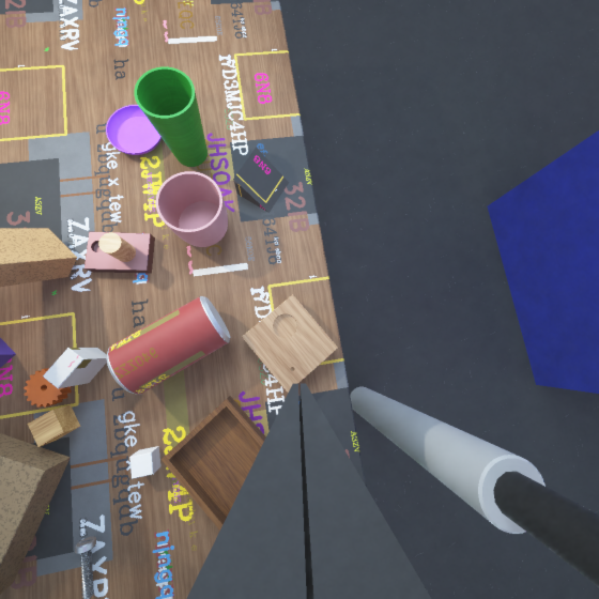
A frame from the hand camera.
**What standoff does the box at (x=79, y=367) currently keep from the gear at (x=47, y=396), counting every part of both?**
about 7 mm

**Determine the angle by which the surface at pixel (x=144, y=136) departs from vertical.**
about 90°

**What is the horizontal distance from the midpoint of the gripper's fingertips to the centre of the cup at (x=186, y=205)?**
about 228 mm

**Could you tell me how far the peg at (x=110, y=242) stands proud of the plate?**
about 37 mm

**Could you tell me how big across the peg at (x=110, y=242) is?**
about 25 mm

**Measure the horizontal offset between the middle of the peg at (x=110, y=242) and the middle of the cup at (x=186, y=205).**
about 105 mm

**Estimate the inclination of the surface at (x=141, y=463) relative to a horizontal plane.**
about 0°

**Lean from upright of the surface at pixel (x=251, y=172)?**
about 54°

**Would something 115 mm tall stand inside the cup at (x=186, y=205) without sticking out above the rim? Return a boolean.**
false

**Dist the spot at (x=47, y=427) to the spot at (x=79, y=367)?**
about 79 mm

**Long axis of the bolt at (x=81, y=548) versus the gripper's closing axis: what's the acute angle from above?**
about 79°

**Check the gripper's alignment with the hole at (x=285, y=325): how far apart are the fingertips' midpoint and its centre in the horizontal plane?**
about 50 mm

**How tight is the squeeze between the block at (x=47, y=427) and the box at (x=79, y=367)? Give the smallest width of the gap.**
about 32 mm

